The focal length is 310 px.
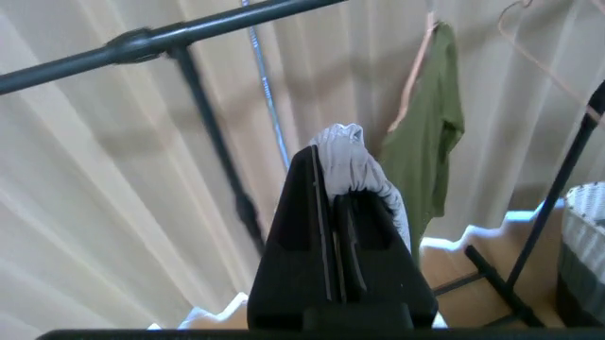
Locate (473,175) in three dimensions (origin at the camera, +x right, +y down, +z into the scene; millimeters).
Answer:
(541, 15, 955)

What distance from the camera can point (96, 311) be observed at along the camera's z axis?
38.63 inches

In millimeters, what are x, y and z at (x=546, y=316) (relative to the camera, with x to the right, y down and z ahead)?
(848, 504, 1046)

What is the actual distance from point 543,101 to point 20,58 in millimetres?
1149

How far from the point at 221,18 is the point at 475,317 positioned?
126.0 cm

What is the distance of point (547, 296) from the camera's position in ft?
3.574

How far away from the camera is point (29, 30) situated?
46.5 cm

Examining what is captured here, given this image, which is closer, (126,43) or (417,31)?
(126,43)

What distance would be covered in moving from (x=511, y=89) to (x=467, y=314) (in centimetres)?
80.7

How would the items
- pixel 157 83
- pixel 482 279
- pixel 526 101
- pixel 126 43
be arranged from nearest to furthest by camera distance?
pixel 126 43 < pixel 157 83 < pixel 526 101 < pixel 482 279

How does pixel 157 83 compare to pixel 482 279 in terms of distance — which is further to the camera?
pixel 482 279

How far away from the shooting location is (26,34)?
468 mm

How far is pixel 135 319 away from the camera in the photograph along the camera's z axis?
3.500ft

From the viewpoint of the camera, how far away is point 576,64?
0.761 metres

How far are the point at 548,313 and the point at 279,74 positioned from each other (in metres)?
1.216

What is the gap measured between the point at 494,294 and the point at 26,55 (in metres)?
1.477

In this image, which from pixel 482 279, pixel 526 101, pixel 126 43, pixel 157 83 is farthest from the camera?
pixel 482 279

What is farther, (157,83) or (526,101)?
(526,101)

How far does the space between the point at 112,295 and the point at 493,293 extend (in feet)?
4.344

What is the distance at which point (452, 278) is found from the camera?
1191 mm

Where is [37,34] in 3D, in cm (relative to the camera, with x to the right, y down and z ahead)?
(-40.3, -20.9, 46.9)

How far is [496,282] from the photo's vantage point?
1.121 metres

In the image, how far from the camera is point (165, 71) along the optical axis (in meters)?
0.560
